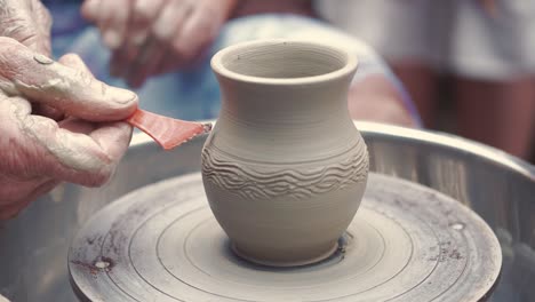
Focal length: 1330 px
approx. length of the pot rim:
3.5 inches.
the wet clay vase - width:
4.0 inches.
the pink clay rib tool z distance from camera:
33.2 inches.
